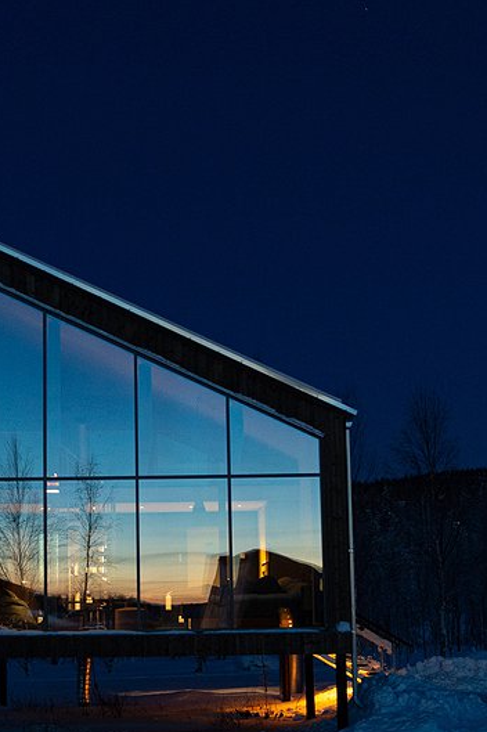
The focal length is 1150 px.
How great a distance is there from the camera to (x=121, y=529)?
16.7 m

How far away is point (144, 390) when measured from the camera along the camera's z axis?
17.0 metres

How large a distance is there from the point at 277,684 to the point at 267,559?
12841 mm

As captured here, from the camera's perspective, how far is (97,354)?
1702cm

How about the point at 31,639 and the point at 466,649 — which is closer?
the point at 31,639

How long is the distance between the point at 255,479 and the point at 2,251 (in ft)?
16.5

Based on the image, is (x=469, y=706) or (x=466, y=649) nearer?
(x=469, y=706)

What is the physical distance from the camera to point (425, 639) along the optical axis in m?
51.6

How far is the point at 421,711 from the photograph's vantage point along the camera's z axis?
15940mm

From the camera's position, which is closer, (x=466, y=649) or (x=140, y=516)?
(x=140, y=516)

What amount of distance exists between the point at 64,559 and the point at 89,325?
3466 mm

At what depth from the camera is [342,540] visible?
17133 mm

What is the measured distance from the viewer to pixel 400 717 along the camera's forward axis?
15660mm

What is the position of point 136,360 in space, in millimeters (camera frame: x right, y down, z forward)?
(-1598, -78, 17036)

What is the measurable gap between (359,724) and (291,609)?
2.21 meters

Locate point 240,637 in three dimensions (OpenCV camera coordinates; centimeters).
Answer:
(-5, 395, 1653)

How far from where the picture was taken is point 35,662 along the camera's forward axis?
41893 mm

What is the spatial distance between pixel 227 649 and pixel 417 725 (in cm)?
301

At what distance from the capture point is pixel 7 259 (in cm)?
1676

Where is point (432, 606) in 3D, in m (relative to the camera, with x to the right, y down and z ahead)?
(8.31, 10.66, 50.99)

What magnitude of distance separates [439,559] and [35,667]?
49.5ft
